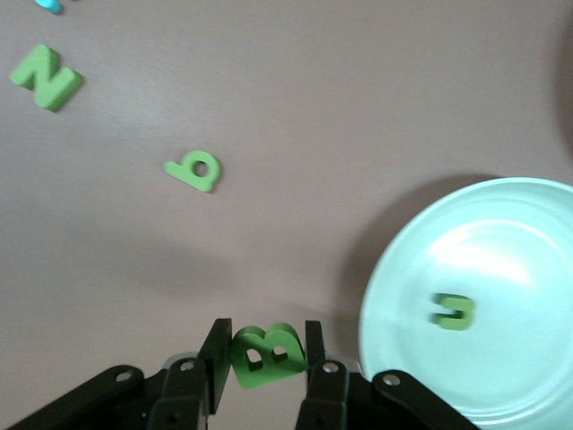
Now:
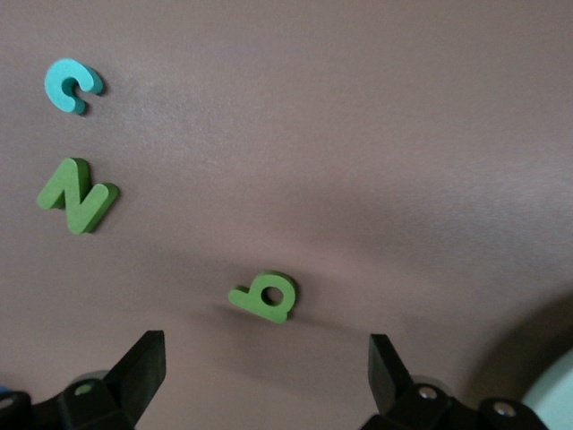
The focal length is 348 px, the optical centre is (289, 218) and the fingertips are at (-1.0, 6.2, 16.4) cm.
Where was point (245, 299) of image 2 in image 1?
[177, 168]
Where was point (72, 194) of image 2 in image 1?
[42, 74]
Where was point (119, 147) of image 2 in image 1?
[85, 44]
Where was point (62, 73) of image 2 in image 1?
out of view
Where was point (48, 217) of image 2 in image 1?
[18, 94]
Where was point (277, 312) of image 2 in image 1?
[202, 181]
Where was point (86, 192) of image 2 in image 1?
[54, 75]
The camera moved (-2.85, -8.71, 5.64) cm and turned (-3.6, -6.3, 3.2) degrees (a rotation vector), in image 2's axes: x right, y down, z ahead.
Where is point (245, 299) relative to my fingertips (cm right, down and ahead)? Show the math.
Match in image 1: (177, 168)
Lens distortion: small
Without the rotation = (177, 168) rotated by (3.6, 6.3, -3.2) degrees = (214, 152)
Disparity in y = 152 - 299 = -147 px
Pixels from centre = 152 - 218 = -66 px
Depth = (focal length × move down - pixels from centre × move ahead) / disparity = (348 × (-8.71) - (-66) × 5.64) / (-147) = (-3031.08 - (-372.24)) / (-147) = -2658.84 / (-147) = 18.1 cm
Right of the camera = (x - centre x) × depth / focal length = (245 - 289) × 18.1 / 348 = -2.3 cm
Down from the camera = (y - centre y) × depth / focal length = (299 - 218) × 18.1 / 348 = 4.2 cm
From the fingertips = (right, down, depth) - fingertips = (-2.3, 4.2, 18.1) - (-1.0, 6.2, 16.4) = (-1.3, -2.0, 1.7) cm
Between the fingers? no
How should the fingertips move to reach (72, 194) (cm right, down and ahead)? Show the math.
Match in image 1: (42, 74)
Lens distortion: small
Without the rotation = (42, 74) rotated by (3.6, 6.3, -3.2) degrees = (82, 71)
Disparity in y = 71 - 194 = -123 px
Pixels from centre = 71 - 218 = -147 px
Depth = (focal length × move down - pixels from centre × move ahead) / disparity = (348 × (-8.71) - (-147) × 5.64) / (-123) = (-3031.08 - (-829.08)) / (-123) = -2202 / (-123) = 17.9 cm
Right of the camera = (x - centre x) × depth / focal length = (72 - 289) × 17.9 / 348 = -11.2 cm
Down from the camera = (y - centre y) × depth / focal length = (194 - 218) × 17.9 / 348 = -1.2 cm
From the fingertips = (right, down, depth) - fingertips = (-11.2, -1.2, 17.9) - (-1.0, 6.2, 16.4) = (-10.2, -7.4, 1.5) cm
Between the fingers? no
